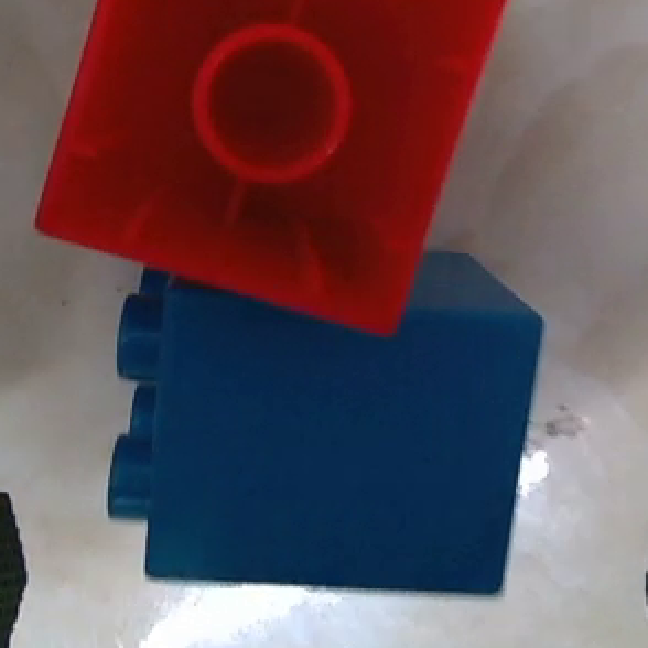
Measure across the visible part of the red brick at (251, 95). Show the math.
True size ≈ 3.1 cm
Opposite edges: (86, 40), (448, 161)
Apparent size = √((448 - 86)² + (161 - 40)²) = 382 px
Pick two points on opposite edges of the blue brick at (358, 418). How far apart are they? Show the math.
True size ≈ 4.5 cm
Opposite edges: (132, 408), (528, 427)
Apparent size = √((528 - 132)² + (427 - 408)²) = 396 px
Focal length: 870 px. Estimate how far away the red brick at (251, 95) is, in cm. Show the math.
Distance from the camera = focal length · true size / apparent size = 870 · 3.1 / 382 = 7.1 cm
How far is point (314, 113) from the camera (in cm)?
7.4
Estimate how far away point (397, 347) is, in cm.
8.7
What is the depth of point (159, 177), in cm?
7.4
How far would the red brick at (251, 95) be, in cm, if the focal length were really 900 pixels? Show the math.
Distance from the camera = focal length · true size / apparent size = 900 · 3.1 / 382 = 7.3 cm
